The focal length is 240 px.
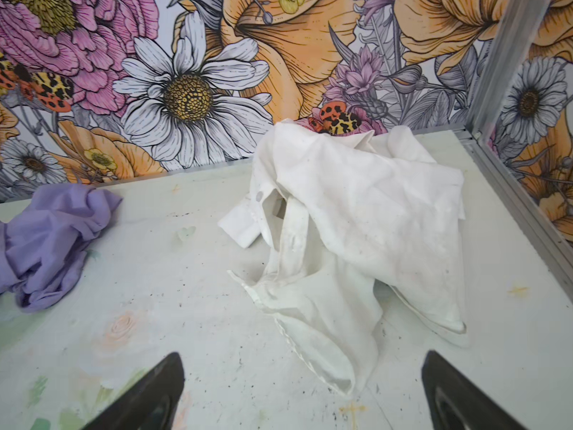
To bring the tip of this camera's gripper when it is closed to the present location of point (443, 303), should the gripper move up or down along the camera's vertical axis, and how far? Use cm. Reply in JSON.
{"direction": "down", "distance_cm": 2.7}

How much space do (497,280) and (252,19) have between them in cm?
49.2

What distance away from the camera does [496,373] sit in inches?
8.56

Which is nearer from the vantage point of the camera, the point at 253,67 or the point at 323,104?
the point at 253,67

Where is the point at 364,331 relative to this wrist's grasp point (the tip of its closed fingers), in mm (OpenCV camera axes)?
(77, 59, 150)

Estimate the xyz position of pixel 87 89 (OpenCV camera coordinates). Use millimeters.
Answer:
(-374, -222, 497)

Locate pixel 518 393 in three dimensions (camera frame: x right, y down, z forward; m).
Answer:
(0.219, 0.157, 0.205)

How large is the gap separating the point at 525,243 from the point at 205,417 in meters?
0.432

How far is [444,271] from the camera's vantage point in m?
0.247

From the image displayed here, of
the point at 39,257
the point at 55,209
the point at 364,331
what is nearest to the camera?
the point at 364,331

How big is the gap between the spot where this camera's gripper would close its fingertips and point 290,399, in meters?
0.202

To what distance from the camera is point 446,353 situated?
23.8cm

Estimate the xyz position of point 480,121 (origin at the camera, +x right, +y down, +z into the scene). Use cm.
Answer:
(39.1, -17.5, 47.0)

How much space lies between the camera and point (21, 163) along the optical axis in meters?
0.633

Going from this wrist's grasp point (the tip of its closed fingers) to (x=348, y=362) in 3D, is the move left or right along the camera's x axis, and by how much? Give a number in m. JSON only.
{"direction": "right", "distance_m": 0.056}

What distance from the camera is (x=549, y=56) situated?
13.31 inches

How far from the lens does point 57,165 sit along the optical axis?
0.629 metres

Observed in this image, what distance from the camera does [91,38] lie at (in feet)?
1.435

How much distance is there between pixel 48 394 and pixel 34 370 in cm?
5.2

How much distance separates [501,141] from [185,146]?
65.2 cm

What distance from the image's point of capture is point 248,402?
0.256 meters

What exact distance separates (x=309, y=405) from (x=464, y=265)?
0.798 ft

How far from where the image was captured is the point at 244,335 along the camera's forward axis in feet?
0.992

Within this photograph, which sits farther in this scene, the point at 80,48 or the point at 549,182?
the point at 80,48

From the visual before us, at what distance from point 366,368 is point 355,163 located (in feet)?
0.680

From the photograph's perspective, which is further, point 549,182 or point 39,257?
point 39,257

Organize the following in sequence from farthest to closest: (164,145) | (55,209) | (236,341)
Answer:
(164,145)
(55,209)
(236,341)
